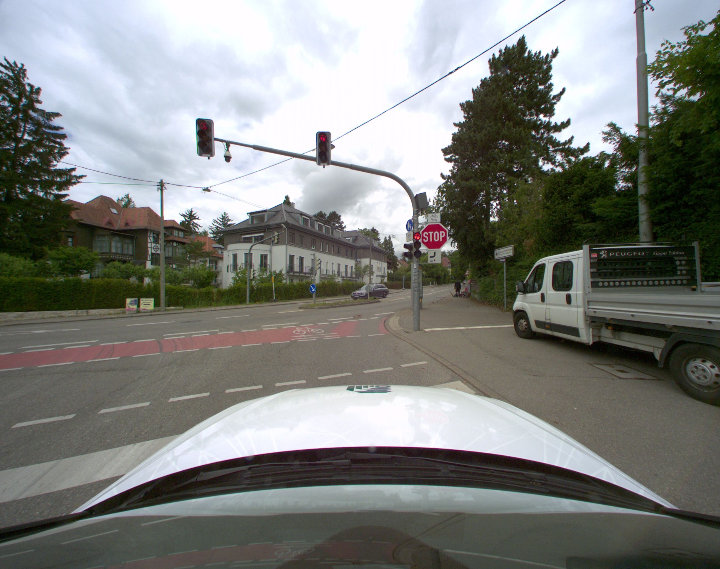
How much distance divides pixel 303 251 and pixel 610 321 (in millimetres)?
37220

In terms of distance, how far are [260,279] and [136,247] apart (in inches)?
980

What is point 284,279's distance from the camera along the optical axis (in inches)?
1312

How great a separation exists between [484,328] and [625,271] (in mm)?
3863

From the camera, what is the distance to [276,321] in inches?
440

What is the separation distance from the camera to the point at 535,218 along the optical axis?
11.1m

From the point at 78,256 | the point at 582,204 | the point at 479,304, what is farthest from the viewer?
the point at 78,256

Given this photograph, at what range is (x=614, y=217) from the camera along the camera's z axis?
729 centimetres

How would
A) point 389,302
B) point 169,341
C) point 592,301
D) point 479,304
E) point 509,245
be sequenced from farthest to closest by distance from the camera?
point 389,302, point 479,304, point 509,245, point 169,341, point 592,301

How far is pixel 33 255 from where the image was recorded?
26.5 metres

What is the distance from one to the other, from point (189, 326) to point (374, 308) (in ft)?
31.4

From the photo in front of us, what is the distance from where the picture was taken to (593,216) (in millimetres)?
8861

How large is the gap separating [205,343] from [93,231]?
160 ft

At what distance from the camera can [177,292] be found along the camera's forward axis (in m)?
22.4

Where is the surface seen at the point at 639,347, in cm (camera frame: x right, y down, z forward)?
(451, 105, 443)

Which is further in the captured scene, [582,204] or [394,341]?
[582,204]

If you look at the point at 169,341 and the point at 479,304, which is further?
the point at 479,304

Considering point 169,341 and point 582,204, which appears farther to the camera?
point 582,204

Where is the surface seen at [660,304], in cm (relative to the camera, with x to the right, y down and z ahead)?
(410, 30, 374)

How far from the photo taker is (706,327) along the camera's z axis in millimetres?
3217

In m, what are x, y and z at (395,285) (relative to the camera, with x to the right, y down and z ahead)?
(6.41, 0.55, 56.75)

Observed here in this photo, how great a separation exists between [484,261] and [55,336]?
21.4 metres

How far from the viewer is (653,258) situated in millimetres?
5709
